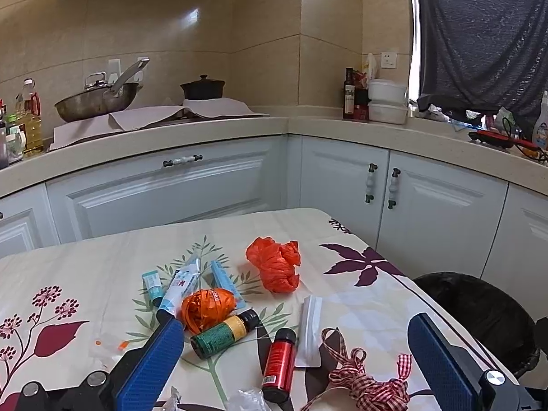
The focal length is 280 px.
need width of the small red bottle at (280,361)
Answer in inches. 0.9 in.
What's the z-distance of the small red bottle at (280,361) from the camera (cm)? 20.9 cm.
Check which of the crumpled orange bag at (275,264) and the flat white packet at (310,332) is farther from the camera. The crumpled orange bag.
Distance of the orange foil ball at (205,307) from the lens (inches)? 9.8 in.
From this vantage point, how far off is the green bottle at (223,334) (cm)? 23.6 cm.
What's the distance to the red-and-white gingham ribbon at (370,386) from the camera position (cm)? 18.5 cm.
